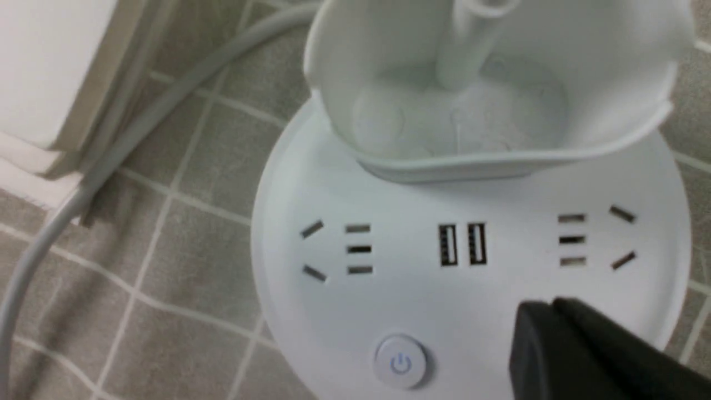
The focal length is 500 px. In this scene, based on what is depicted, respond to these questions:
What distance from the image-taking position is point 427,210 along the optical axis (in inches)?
5.95

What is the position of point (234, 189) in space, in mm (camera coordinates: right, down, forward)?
(-47, -7, 180)

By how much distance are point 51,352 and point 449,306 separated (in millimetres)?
151

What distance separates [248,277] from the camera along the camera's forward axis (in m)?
0.183

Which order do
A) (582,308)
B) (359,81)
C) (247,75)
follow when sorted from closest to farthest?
(582,308), (359,81), (247,75)

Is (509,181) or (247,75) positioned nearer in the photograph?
(509,181)

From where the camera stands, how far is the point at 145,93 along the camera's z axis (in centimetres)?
18.1

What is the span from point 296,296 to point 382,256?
0.097 ft

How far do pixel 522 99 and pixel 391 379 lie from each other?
0.092 meters

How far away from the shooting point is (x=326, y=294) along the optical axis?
155 mm

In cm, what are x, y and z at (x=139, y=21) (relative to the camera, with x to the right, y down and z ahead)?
(-7.3, -6.1, 16.4)

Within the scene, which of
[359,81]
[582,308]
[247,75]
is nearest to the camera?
[582,308]

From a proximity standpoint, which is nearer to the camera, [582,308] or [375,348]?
[582,308]

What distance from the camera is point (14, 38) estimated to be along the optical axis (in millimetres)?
151

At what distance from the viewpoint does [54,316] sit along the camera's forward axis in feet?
0.624

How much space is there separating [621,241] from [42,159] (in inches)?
7.01

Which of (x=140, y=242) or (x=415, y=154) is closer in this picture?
(x=415, y=154)

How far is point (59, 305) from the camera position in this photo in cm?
19.0

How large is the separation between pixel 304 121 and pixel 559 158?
0.083 meters

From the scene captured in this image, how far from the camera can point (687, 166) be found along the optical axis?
17.2cm

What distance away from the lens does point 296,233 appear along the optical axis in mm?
155

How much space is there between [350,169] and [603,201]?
7.5 cm

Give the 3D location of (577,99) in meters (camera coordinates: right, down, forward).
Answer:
(0.059, -0.031, 0.141)
